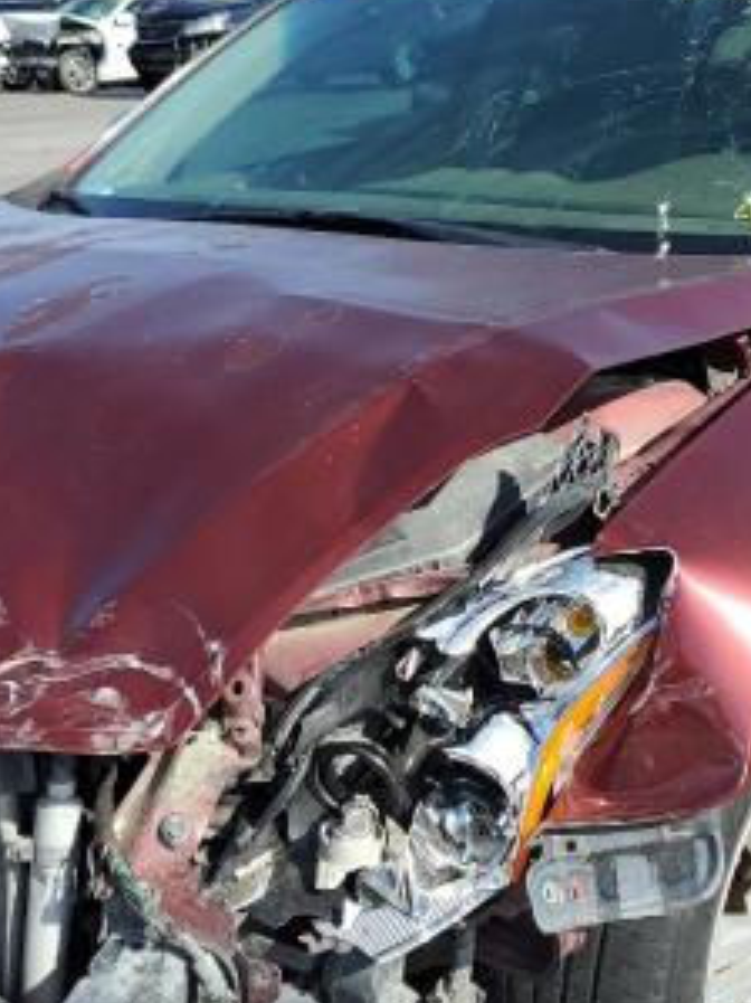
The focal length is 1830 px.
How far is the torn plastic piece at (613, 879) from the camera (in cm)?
198.7
